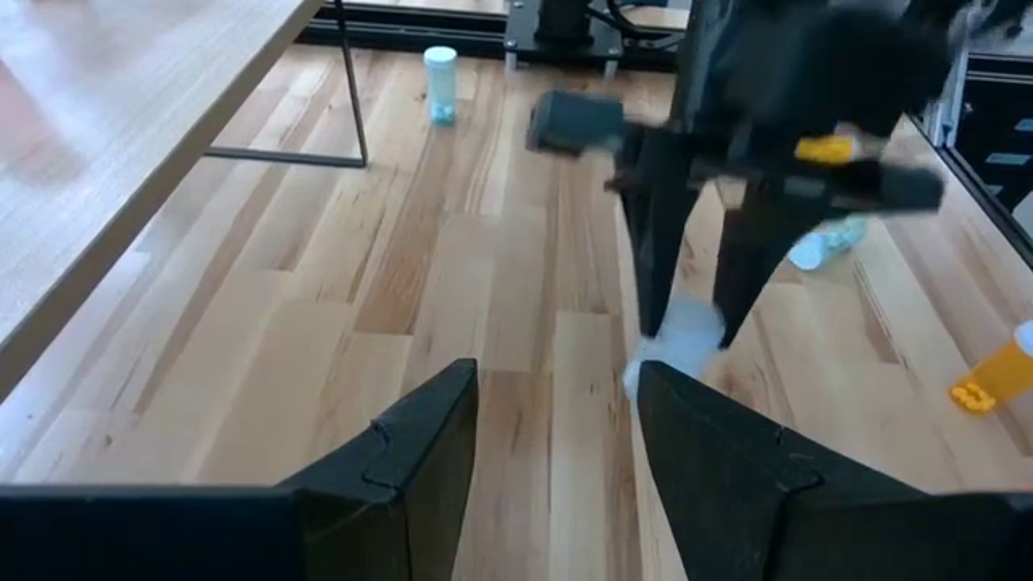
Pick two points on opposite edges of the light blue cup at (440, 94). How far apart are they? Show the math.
Real span: about 6.5 cm
Edge pixels: (440, 47), (440, 123)
Span in the image = 123 - 47 = 76 px
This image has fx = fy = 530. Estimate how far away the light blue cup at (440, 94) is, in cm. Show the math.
Distance = focal length * real span / span in the image = 530 * 6.5 / 76 = 45.3 cm
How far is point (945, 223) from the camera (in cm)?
42.5
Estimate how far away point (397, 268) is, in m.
0.361
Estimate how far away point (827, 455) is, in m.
0.067
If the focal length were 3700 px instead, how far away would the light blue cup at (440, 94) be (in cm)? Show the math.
Distance = focal length * real span / span in the image = 3700 * 6.5 / 76 = 316.4 cm
